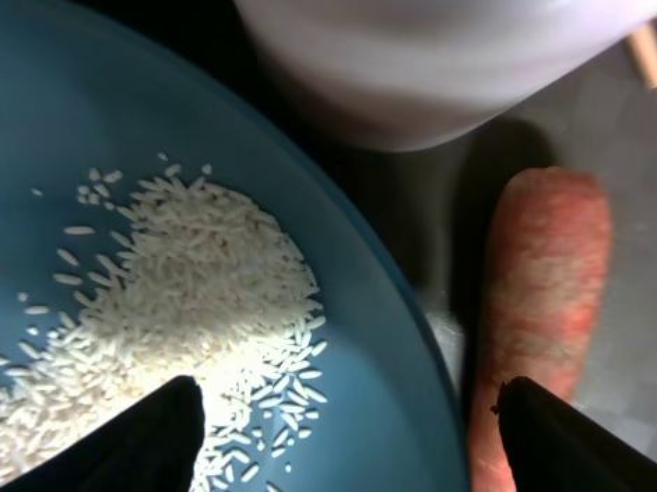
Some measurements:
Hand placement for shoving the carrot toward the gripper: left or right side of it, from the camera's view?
right

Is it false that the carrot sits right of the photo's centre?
no

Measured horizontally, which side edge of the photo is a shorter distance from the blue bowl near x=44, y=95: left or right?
left

